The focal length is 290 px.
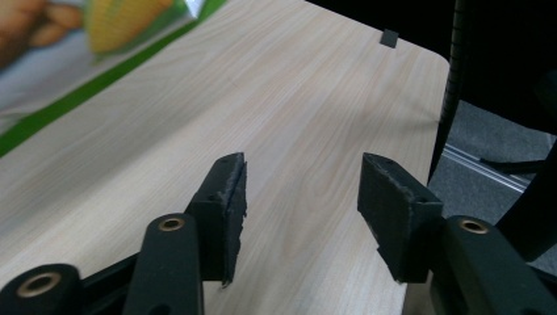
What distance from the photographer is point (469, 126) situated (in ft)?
4.580

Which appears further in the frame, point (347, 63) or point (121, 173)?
point (347, 63)

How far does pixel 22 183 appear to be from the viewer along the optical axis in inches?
6.60

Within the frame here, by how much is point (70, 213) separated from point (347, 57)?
299mm

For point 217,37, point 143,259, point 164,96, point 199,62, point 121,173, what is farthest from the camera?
point 217,37

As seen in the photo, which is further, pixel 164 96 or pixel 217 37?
pixel 217 37

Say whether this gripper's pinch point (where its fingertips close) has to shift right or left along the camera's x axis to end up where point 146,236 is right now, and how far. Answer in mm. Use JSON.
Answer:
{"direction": "left", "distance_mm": 39}

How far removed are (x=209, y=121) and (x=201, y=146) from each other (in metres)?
0.027

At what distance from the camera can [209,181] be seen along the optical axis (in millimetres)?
84

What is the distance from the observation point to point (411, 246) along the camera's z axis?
7.4 cm

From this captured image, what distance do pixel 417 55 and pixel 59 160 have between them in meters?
0.388

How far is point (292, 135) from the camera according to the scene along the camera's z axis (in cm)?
23.1

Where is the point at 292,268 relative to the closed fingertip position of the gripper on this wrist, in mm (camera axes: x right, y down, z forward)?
(-2, 56, 49)

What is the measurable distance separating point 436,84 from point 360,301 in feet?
0.887

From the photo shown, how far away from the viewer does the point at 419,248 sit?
0.074m

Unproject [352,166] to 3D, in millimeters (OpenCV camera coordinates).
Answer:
(57, 6, 221)

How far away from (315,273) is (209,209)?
112 mm

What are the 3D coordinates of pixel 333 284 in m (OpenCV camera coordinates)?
(0.031, 0.072, 0.161)

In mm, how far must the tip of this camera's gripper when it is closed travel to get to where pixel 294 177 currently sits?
91

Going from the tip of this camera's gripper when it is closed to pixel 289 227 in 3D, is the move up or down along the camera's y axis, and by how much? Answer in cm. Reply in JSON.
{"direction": "down", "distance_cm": 3.6}

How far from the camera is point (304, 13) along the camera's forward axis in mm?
382

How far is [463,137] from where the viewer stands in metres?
1.331

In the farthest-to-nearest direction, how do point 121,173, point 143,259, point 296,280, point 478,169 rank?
1. point 478,169
2. point 121,173
3. point 296,280
4. point 143,259

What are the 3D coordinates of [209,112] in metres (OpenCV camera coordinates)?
(-0.056, -0.037, 0.232)

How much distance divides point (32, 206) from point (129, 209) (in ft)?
0.169

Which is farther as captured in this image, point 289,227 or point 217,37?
point 217,37

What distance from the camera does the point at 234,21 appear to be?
1.098 feet
